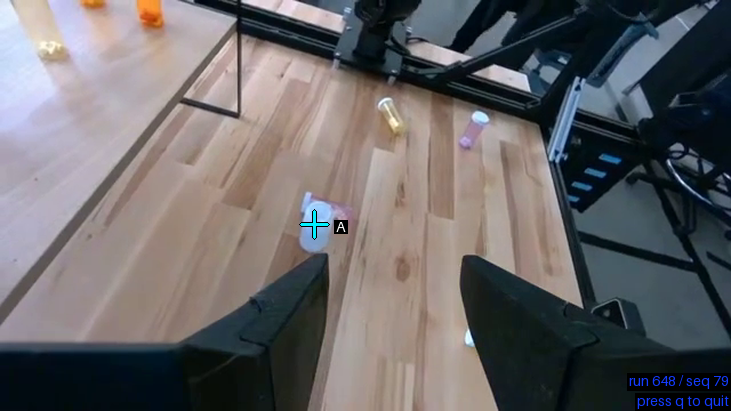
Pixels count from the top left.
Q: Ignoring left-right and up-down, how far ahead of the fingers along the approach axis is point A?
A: around 0.273 m
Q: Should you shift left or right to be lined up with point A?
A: left
